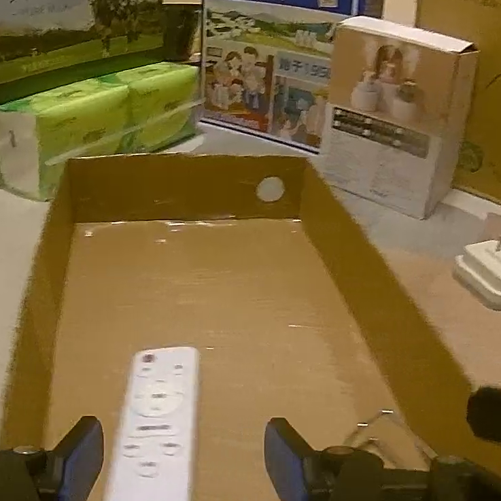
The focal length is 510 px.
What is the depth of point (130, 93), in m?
0.513
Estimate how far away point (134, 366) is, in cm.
29.4
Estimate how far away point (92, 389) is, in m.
0.288
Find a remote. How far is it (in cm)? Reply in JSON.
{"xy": [148, 497], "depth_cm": 21.7}
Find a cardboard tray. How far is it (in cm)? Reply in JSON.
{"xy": [163, 249], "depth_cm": 41.1}
